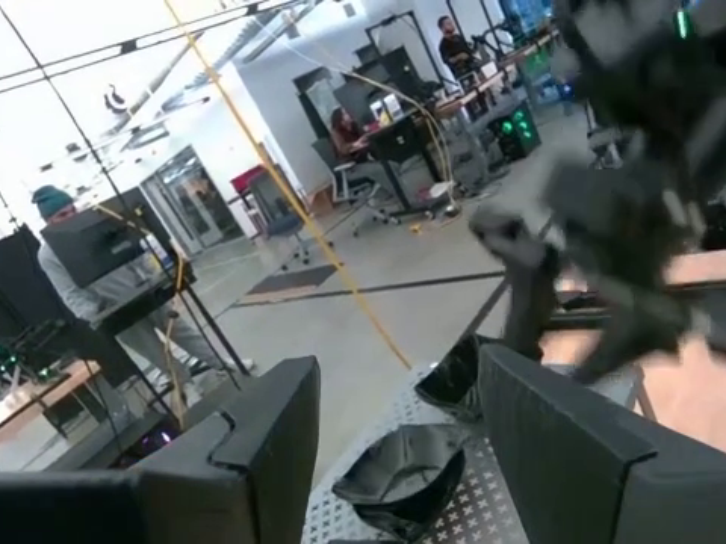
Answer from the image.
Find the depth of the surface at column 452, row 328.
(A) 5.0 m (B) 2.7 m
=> (B)
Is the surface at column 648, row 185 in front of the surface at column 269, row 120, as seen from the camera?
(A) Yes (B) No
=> (A)
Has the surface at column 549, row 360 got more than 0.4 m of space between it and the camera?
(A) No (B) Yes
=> (B)
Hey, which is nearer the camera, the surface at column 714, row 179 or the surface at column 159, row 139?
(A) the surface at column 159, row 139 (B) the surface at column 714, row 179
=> (B)
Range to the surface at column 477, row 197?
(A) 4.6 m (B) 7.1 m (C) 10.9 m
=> (A)
